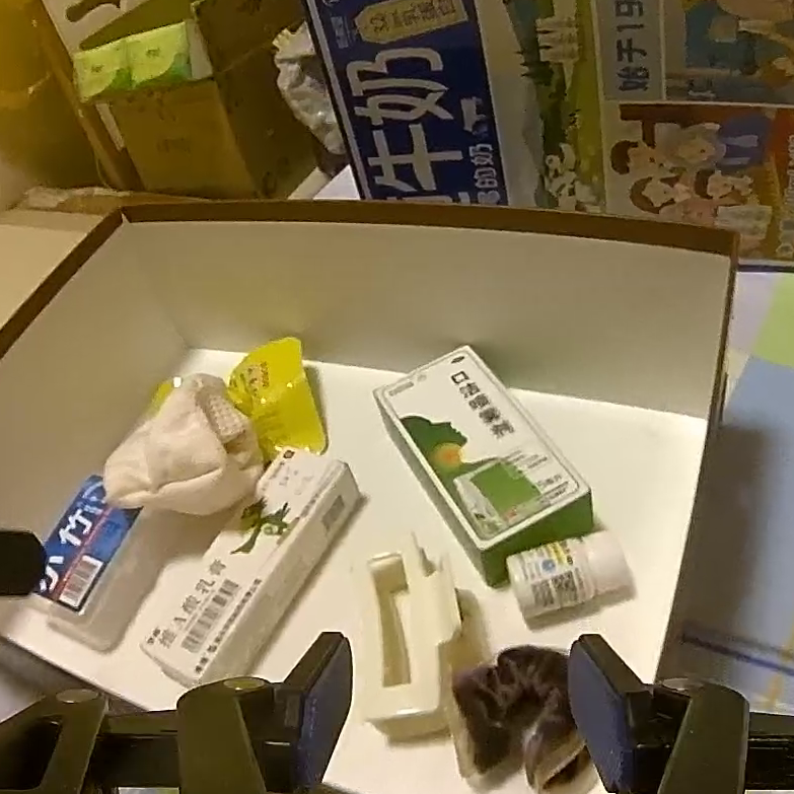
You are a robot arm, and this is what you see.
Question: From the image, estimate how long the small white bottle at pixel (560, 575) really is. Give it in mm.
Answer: 49 mm

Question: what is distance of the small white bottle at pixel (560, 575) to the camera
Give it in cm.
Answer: 31.0 cm

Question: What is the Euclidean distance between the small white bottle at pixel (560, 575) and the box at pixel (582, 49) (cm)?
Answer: 26.7 cm

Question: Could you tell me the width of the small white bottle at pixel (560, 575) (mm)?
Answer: 28 mm

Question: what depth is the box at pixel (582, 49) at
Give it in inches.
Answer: 13.8 in

